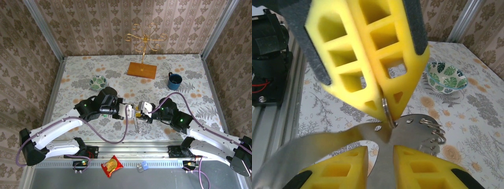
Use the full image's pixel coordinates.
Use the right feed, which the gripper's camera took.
The depth at the patterned bowl at 446,77 is 49 cm.
Relative to the camera, pixel 353,111 sits at a depth of 36 cm.
Of pixel 447,160 and pixel 355,175, the more remote from the camera is pixel 447,160.
